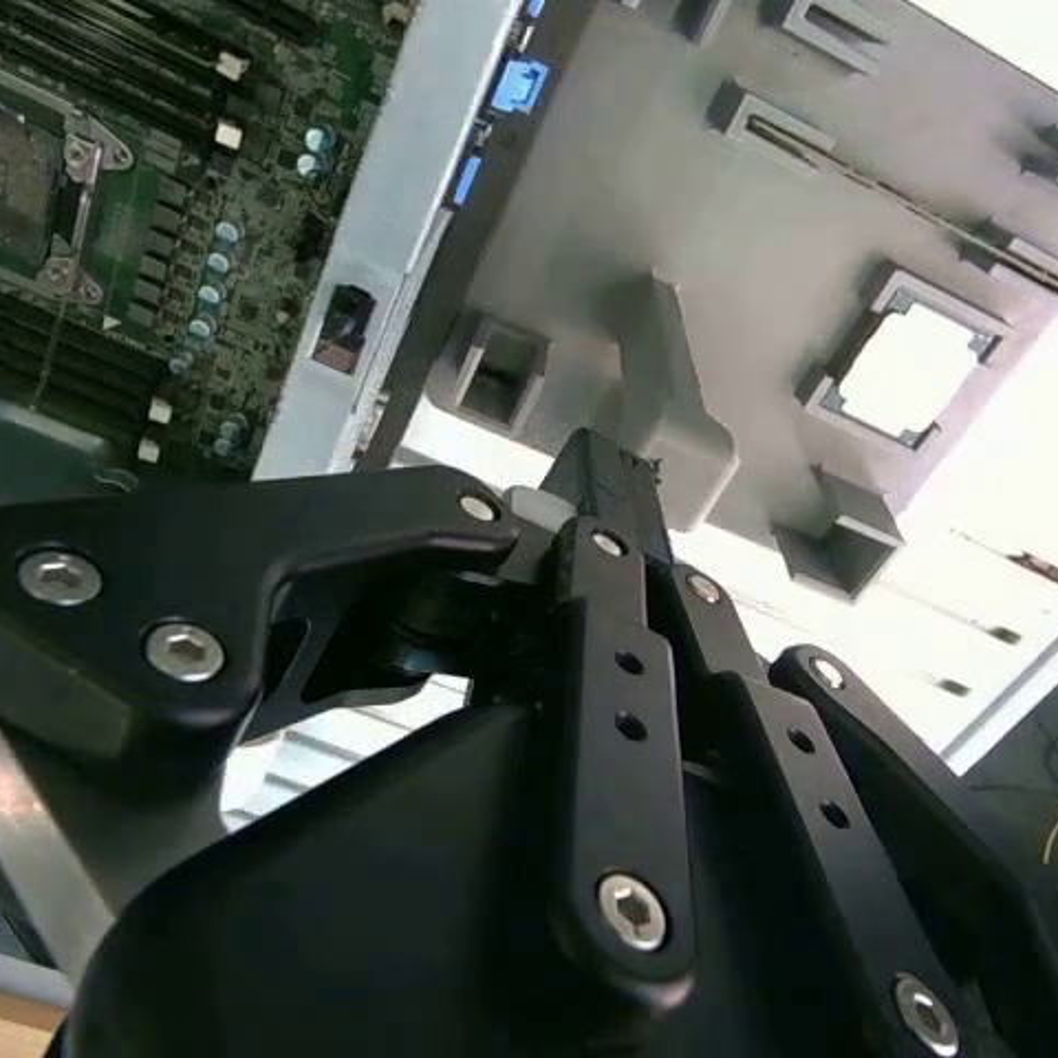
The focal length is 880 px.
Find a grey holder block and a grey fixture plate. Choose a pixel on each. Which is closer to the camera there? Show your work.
Grey holder block: at (840, 560), depth ≈ 38.6 cm
Grey fixture plate: at (776, 254), depth ≈ 33.5 cm
Comparison: 33.5 < 38.6
Closer: grey fixture plate
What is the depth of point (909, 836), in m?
0.10
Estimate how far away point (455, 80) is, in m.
0.16
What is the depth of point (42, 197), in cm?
32.0
